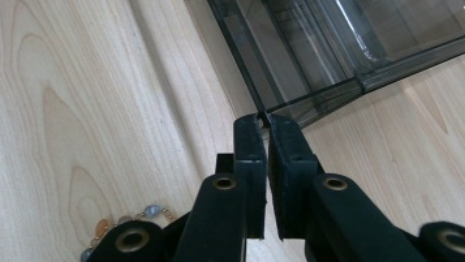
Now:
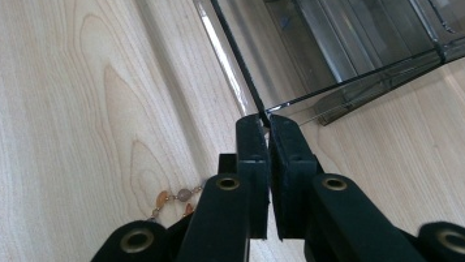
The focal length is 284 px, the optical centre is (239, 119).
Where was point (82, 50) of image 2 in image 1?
[20, 72]
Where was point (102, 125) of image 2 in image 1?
[39, 151]
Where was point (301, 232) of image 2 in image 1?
on the gripper
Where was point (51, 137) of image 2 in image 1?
out of view
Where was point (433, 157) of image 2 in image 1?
[390, 172]
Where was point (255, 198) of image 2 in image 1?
on the gripper
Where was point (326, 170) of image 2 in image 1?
hidden
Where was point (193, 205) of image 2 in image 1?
hidden
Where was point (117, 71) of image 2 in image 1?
[58, 93]
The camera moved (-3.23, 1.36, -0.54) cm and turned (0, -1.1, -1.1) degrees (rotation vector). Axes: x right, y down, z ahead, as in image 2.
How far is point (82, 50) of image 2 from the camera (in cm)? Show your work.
In image 1: (20, 72)
Lens distortion: small
With the camera's turn undone = (20, 72) rotated by (0, 1.1, 1.1) degrees = (29, 69)
Shift in x = 29 - 82 = -53 px
Pixels from centre = 29 - 239 = -210 px
Depth = (focal length · move right - pixels from centre · move ahead) / shift = (284 · (-3.23) - (-210) · (-0.54)) / (-53) = (-917.32 - 113.4) / (-53) = -1030.72 / (-53) = 19.4 cm
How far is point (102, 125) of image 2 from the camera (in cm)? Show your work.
In image 1: (39, 151)
Lens distortion: small
With the camera's turn undone = (39, 151) rotated by (0, 1.1, 1.1) degrees = (46, 147)
Shift in x = 46 - 102 = -56 px
Pixels from centre = 46 - 239 = -193 px
Depth = (focal length · move right - pixels from centre · move ahead) / shift = (284 · (-3.23) - (-193) · (-0.54)) / (-56) = (-917.32 - 104.22) / (-56) = -1021.54 / (-56) = 18.2 cm
